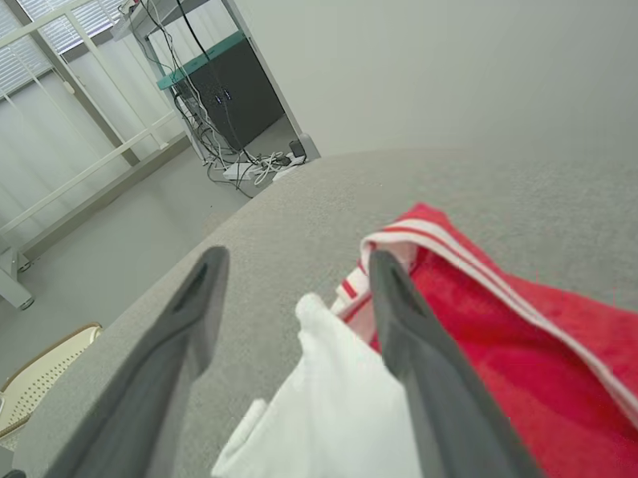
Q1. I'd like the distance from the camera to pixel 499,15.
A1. 0.543 meters.

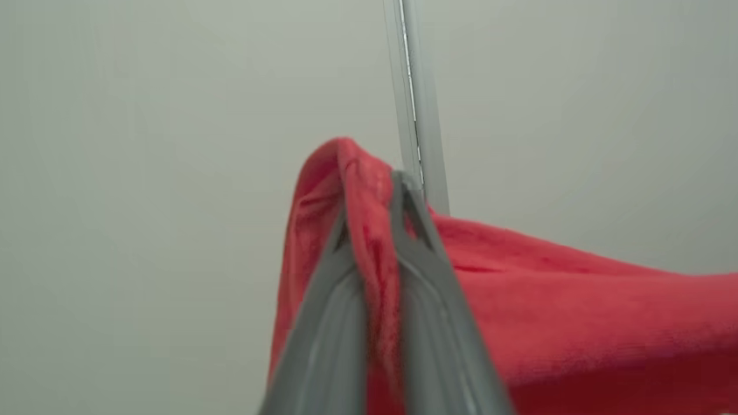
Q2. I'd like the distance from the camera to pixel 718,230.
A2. 0.822 meters.

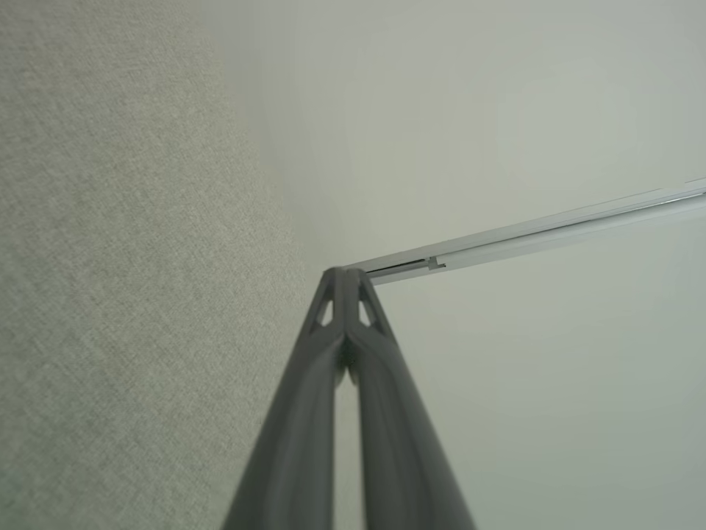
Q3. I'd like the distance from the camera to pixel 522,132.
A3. 0.540 meters.

